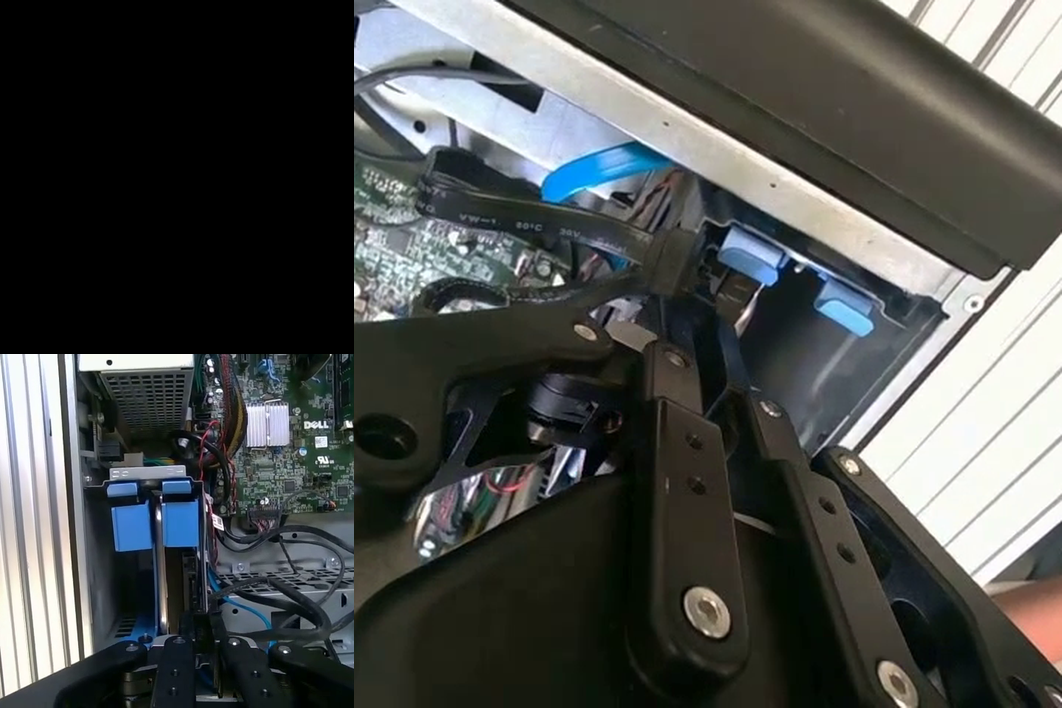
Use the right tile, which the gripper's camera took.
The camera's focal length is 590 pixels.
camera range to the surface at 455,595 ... 0.06 metres.
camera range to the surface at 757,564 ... 0.09 metres.
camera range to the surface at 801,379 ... 0.22 metres.
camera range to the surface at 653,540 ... 0.07 metres.
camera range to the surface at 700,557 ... 0.07 metres.
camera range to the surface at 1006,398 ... 0.37 metres.
